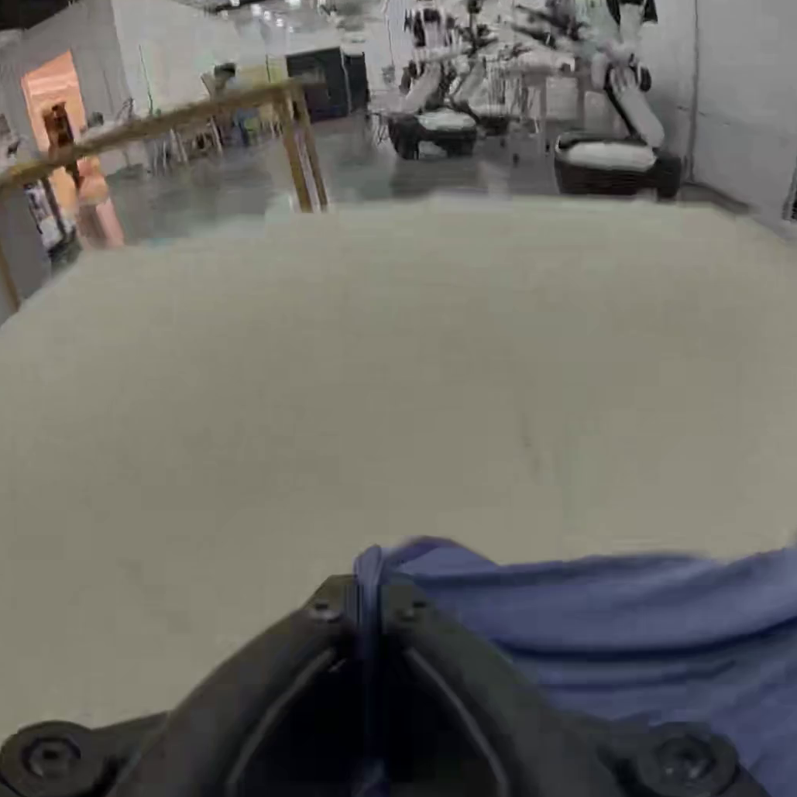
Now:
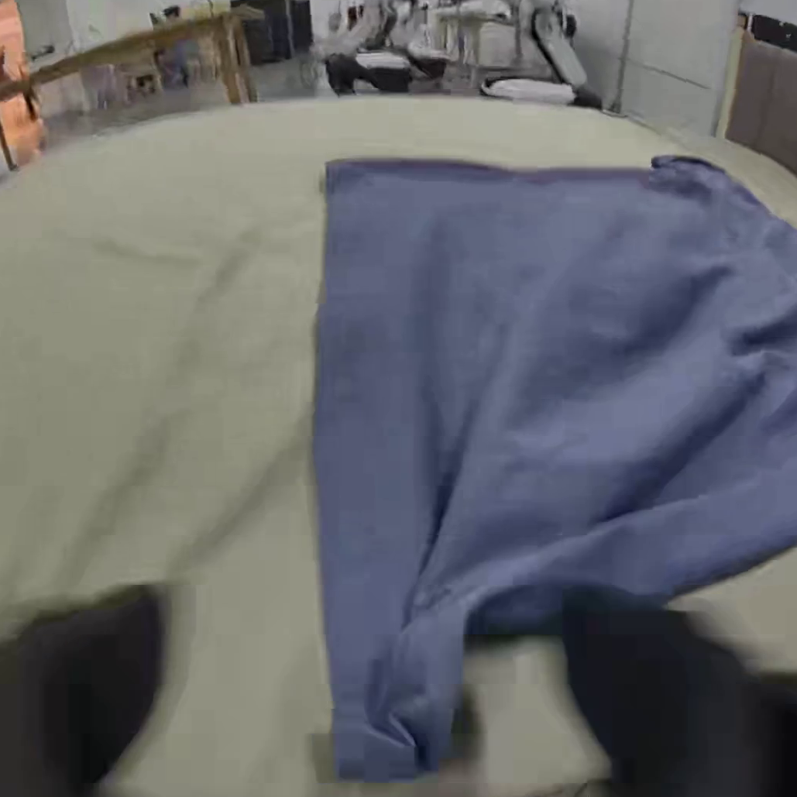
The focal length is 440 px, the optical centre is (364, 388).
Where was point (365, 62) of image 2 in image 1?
[429, 123]
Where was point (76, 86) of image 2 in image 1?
[135, 147]
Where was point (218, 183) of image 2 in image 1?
[295, 416]
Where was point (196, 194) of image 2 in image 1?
[264, 447]
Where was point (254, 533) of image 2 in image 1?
out of view
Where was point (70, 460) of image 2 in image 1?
out of view
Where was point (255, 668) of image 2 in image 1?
out of view
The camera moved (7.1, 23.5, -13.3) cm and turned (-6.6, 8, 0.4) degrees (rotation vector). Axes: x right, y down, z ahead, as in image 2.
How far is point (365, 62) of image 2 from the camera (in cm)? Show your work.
In image 1: (429, 123)
Lens distortion: too large to triangulate
Depth ≈ 292.4 cm
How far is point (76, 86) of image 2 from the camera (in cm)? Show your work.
In image 1: (135, 147)
Lens distortion: too large to triangulate
Depth ≈ 447.2 cm
